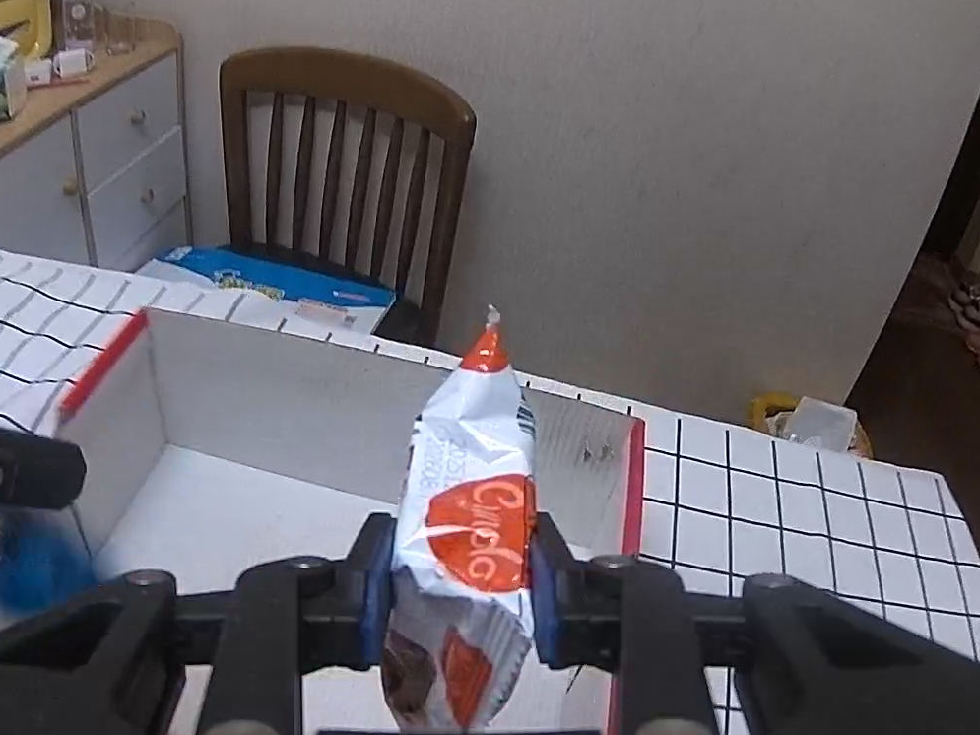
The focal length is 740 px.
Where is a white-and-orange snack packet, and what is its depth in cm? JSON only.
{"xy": [457, 644], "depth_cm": 11.9}
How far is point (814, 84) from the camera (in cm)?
95.1
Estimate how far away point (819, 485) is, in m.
0.484
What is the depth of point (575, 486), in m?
0.391
